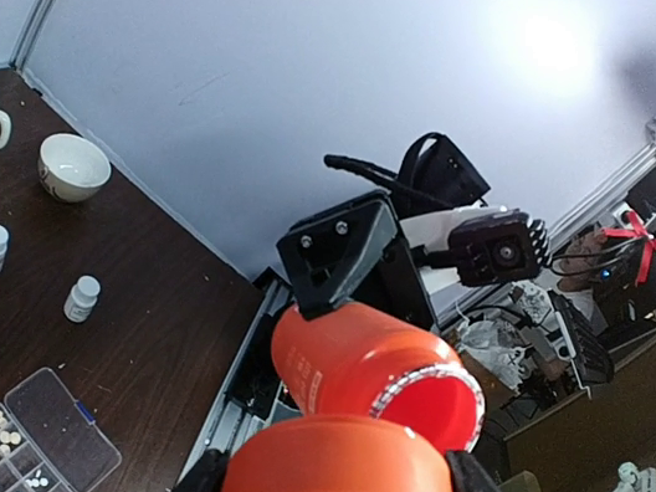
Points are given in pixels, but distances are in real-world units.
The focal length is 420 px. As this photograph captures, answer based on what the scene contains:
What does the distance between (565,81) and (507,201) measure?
0.773ft

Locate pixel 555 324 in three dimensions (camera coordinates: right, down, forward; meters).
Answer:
(0.452, 0.154, 0.734)

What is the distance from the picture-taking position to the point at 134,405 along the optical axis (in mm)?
434

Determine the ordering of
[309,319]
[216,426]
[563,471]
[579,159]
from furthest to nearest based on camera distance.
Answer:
[563,471]
[579,159]
[216,426]
[309,319]

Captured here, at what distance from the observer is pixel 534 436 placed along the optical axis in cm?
263.1

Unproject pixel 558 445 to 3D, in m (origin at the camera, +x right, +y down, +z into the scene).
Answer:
(1.625, 1.393, 2.405)

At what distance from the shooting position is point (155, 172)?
2.468 ft

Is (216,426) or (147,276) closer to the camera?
(216,426)

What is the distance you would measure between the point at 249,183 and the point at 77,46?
45.4 centimetres

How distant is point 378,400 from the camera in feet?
0.377

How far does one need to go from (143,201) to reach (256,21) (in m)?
0.362

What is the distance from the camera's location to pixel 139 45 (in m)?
0.648

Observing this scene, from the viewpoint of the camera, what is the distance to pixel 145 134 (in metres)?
0.721

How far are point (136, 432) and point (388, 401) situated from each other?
41.4cm

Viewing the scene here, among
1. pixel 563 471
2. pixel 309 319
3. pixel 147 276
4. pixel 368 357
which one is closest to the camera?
pixel 368 357

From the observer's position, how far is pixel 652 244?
1.488ft

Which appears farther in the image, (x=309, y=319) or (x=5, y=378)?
(x=5, y=378)

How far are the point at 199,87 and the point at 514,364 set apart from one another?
872mm

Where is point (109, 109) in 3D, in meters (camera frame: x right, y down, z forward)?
(-0.421, -0.265, 0.707)

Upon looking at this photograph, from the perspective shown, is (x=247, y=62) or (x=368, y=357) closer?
(x=368, y=357)

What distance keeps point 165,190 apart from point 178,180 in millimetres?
36

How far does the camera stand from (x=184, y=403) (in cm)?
48.7

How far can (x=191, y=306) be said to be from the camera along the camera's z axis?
61.3cm
